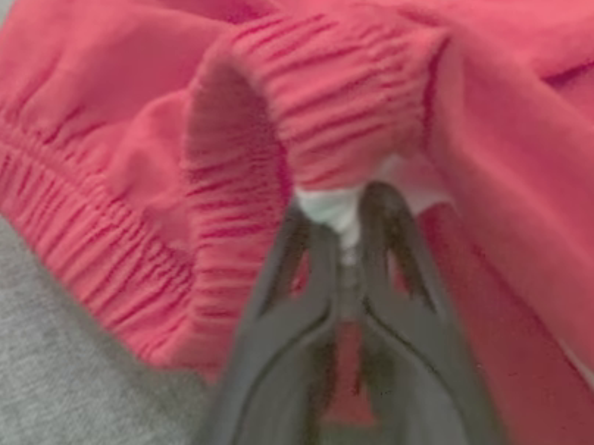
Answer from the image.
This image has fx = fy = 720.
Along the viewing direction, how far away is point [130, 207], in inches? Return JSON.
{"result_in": 5.4}

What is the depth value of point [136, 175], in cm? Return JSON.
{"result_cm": 13.4}

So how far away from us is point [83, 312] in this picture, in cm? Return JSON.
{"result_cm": 15.7}

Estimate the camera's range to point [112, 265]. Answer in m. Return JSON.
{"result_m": 0.137}

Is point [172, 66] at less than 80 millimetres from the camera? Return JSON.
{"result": false}

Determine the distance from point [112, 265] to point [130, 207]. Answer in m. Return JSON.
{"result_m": 0.011}

